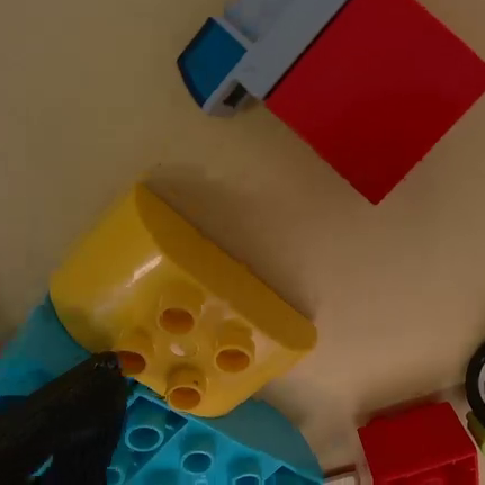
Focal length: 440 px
Would the lens need a shorter focus distance for the red block at (x=382, y=87) than for the small red brick at (x=420, y=445)? -> Yes
If the picture were flipped upside down, would the small red brick at (x=420, y=445) be below the red block at (x=382, y=87)? -> No
Suppose this picture is shown in a mirrored, selfie-style preview. Does the rounded yellow block at (x=188, y=270) appear on the left or right side of the small red brick at (x=420, y=445)? -> Right
If a bug swapped left and right in a detector, which object would it wrongly call the right one, the rounded yellow block at (x=188, y=270) or the small red brick at (x=420, y=445)? -> The rounded yellow block
Suppose a cable pulls the red block at (x=382, y=87) and the small red brick at (x=420, y=445) toward the lens at the same speed. Does the small red brick at (x=420, y=445) arrive first? -> No
